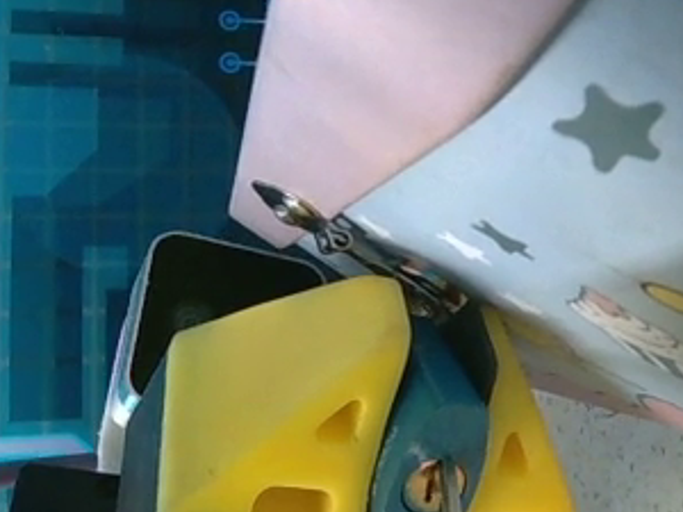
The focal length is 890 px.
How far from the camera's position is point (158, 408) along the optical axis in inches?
5.07

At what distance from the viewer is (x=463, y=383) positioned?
111 millimetres

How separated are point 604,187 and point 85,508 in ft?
0.436

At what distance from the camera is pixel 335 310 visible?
118 millimetres

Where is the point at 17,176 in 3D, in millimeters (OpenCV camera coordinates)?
(-250, -62, 731)

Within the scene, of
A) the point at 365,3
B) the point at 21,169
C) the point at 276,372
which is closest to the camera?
the point at 365,3

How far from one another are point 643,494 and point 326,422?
8.33 inches

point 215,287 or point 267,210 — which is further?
point 215,287

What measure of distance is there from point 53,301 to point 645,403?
26.10 inches

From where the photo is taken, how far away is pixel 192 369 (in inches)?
4.98

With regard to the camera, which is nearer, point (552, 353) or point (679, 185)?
point (679, 185)

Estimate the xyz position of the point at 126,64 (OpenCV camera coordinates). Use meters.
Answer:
(-0.172, -0.156, 0.752)

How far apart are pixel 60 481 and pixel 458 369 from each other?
3.51 inches

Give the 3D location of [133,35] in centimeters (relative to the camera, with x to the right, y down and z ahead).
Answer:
(-16.8, -18.1, 75.6)

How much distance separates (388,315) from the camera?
0.112 metres

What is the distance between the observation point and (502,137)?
0.061 meters

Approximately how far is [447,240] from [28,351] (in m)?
0.673

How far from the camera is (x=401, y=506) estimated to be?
0.361 ft

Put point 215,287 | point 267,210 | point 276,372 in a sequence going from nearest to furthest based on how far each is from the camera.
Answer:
point 276,372, point 267,210, point 215,287

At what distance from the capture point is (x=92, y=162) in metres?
0.740

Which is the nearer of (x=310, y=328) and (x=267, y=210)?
(x=310, y=328)

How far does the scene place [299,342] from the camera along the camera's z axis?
11.8 cm

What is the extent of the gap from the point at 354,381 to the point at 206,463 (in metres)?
0.021
